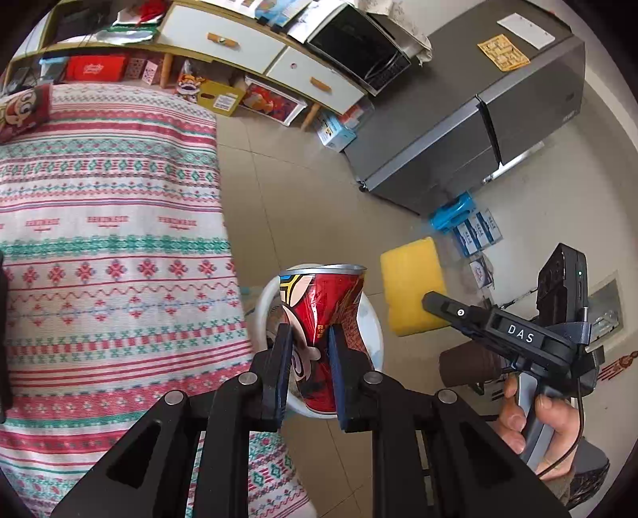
how far between the grey fridge at (x=478, y=131) and point (x=296, y=289)
In cm, please.
135.6 cm
Where in the image do you see a dented red can, and how far from the camera (in cm)?
(x=319, y=338), 11.3 cm
From point (x=122, y=326), how far is point (x=357, y=450), in cm?
74.9 cm
